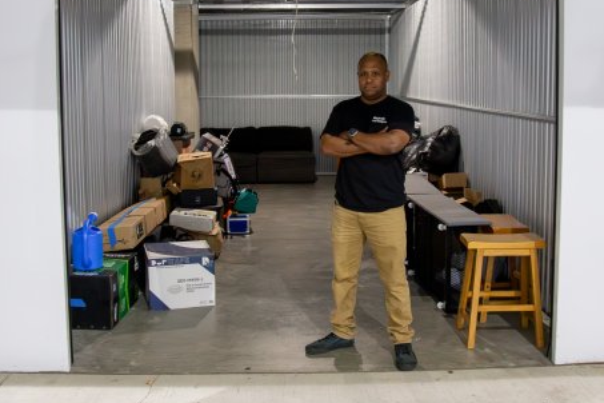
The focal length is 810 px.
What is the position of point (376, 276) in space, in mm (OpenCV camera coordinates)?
(646, 651, 6987)

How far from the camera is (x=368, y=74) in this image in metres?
4.57

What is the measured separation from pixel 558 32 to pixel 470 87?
11.0ft

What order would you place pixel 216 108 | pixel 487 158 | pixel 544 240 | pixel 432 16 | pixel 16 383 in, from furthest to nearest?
pixel 216 108, pixel 432 16, pixel 487 158, pixel 544 240, pixel 16 383

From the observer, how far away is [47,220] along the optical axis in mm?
4504

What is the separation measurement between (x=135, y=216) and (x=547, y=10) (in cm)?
351

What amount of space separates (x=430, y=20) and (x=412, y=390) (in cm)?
672

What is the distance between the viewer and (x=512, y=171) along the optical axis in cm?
637

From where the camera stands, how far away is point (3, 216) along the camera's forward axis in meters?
4.51

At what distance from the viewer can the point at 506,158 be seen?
6539 millimetres

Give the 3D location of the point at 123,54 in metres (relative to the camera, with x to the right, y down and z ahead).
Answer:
(-1.65, -1.36, 7.45)

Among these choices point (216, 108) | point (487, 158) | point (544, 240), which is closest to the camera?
point (544, 240)

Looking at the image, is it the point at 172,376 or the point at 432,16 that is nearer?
the point at 172,376

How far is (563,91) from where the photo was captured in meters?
4.52

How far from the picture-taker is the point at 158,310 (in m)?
6.02

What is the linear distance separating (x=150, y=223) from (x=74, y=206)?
101 centimetres

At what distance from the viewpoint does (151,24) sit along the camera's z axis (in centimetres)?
887

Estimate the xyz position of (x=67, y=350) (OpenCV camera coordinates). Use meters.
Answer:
(-1.33, 0.84, 4.62)

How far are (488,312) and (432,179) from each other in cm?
273

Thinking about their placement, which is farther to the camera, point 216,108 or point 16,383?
point 216,108

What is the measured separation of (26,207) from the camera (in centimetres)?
450

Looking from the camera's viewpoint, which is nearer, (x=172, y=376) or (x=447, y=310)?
(x=172, y=376)

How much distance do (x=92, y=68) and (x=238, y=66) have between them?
8635 mm
